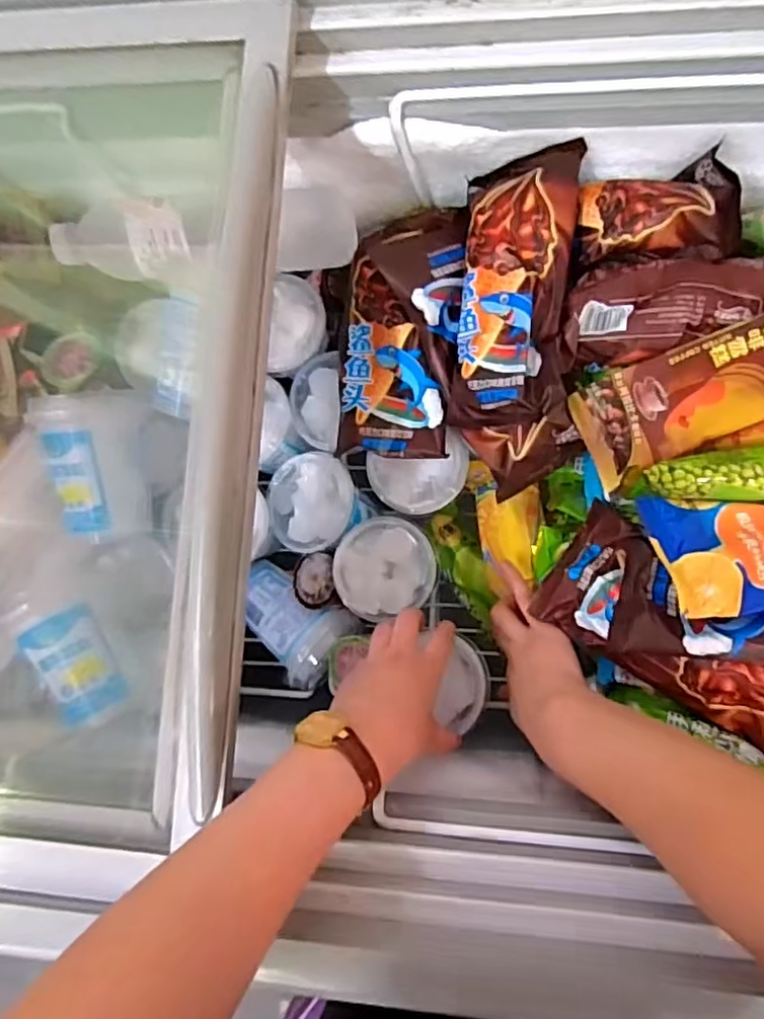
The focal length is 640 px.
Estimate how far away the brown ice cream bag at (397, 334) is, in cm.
52.5
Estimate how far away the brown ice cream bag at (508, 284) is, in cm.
48.1
